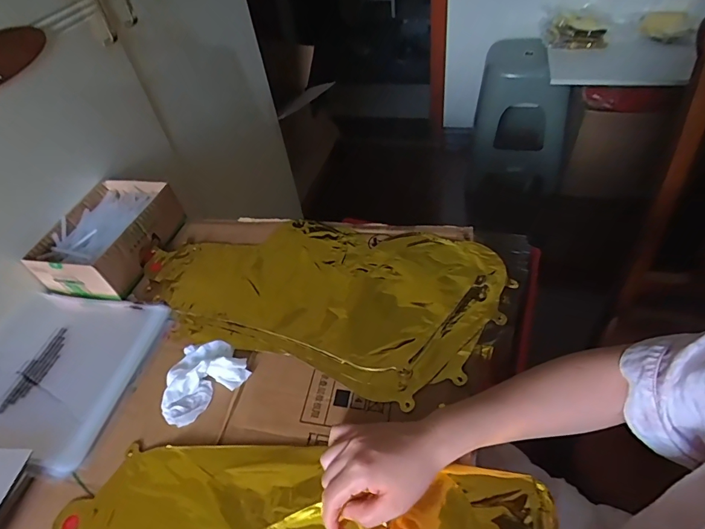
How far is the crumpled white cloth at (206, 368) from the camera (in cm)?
46.5
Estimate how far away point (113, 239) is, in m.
0.602
